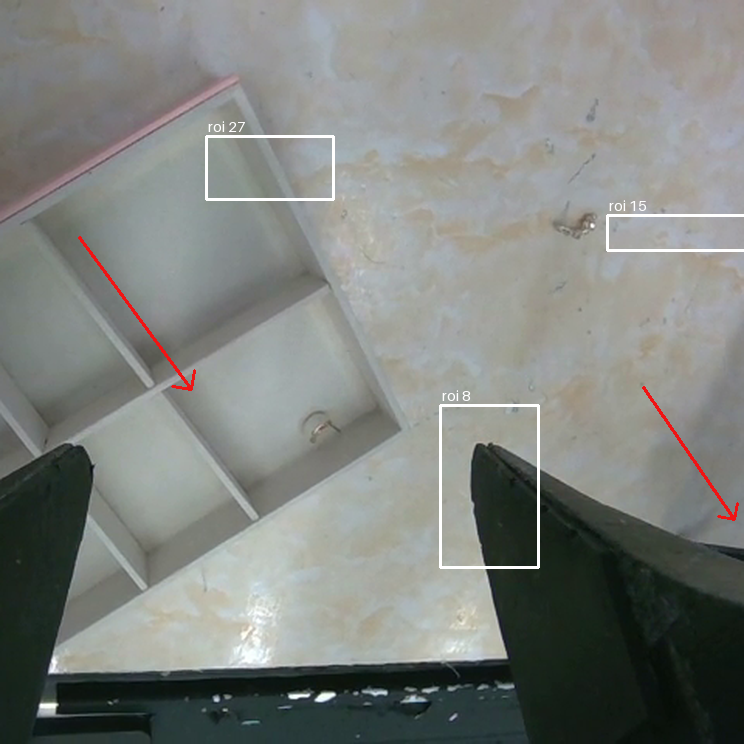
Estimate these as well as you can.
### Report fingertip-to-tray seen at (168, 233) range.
approx. 14.6 cm

